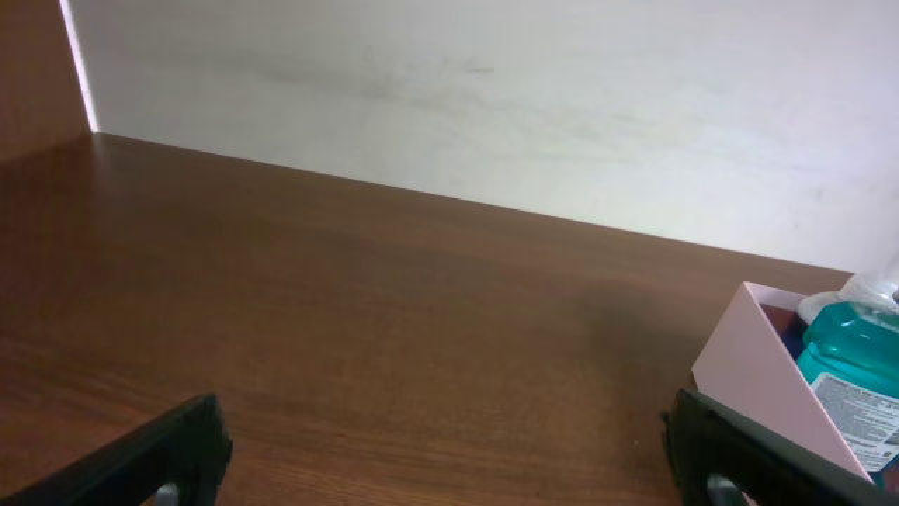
Straight-line distance, gripper fingertips to the teal bottle?
a) 183.8cm
b) 26.8cm
c) 50.9cm
d) 96.7cm
b
